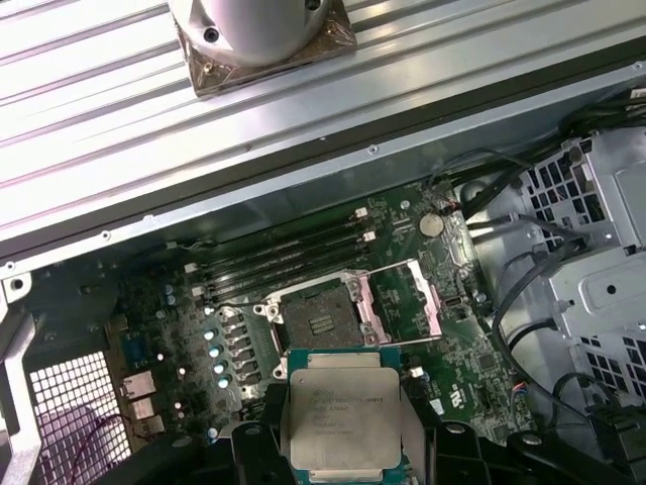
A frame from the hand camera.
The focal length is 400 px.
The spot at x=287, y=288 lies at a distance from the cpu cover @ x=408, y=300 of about 10.2 cm.
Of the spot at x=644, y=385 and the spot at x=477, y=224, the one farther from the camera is the spot at x=477, y=224.
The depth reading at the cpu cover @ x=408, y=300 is 33.7 cm.
